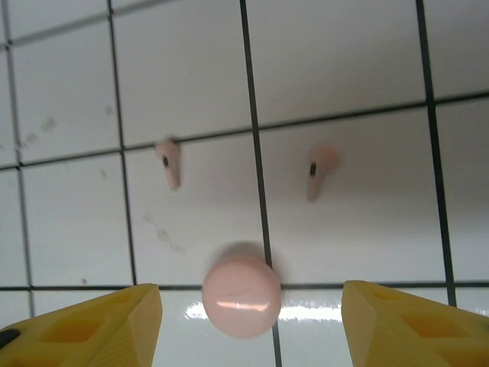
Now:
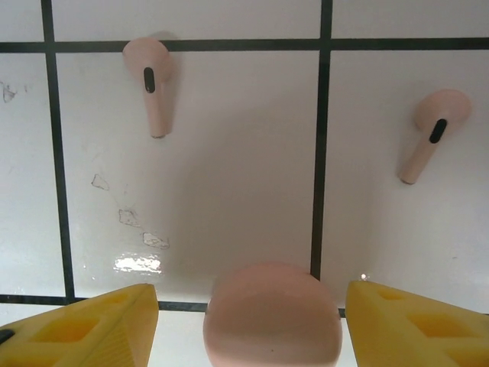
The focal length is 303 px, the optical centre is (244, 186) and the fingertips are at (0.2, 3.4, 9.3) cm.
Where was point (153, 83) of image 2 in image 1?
[167, 163]
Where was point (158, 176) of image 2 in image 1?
[176, 211]
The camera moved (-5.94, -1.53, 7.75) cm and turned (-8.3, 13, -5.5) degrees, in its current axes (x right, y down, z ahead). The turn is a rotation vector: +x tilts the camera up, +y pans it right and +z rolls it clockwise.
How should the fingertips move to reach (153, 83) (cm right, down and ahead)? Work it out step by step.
In image 1: (167, 163)
Lens distortion: small
Corrected for the turn = (167, 163) rotated by (8.3, -13, 5.5) degrees = (90, 102)
Parallax in x = 90 − 153 = -63 px
Pixels from centre = 90 − 244 = -154 px
Depth = (focal length × move right − pixels from centre × move ahead) ÷ parallax = (303 × (-5.94) − (-154) × 7.75) ÷ (-63) = (-1799.82 − (-1193.5)) ÷ (-63) = -606.32 ÷ (-63) = 9.6 cm
Right of the camera = (x − centre x) × depth ÷ focal length = (153 − 244) × 9.6 ÷ 303 = -2.9 cm
Down from the camera = (y − centre y) × depth ÷ focal length = (83 − 186) × 9.6 ÷ 303 = -3.3 cm
From the fingertips = (right, down, depth) − fingertips = (-2.9, -3.3, 9.6) − (0.2, 3.4, 9.3) = (-3.1, -6.7, 0.3) cm
Is that point where the fingertips would close? no
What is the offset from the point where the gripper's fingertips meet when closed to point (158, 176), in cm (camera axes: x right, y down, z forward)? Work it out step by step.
In image 1: (176, 211)
Lens distortion: small
Corrected for the turn = (176, 211) rotated by (8.3, -13, 5.5) degrees = (98, 156)
Parallax in x = 98 − 158 = -60 px
Pixels from centre = 98 − 244 = -146 px
Depth = (focal length × move right − pixels from centre × move ahead) ÷ parallax = (303 × (-5.94) − (-146) × 7.75) ÷ (-60) = (-1799.82 − (-1131.5)) ÷ (-60) = -668.32 ÷ (-60) = 11.1 cm
Right of the camera = (x − centre x) × depth ÷ focal length = (158 − 244) × 11.1 ÷ 303 = -3.2 cm
Down from the camera = (y − centre y) × depth ÷ focal length = (176 − 186) × 11.1 ÷ 303 = -0.4 cm
From the fingertips = (right, down, depth) − fingertips = (-3.2, -0.4, 11.1) − (0.2, 3.4, 9.3) = (-3.4, -3.8, 1.8) cm
Is that point where the fingertips would close? no
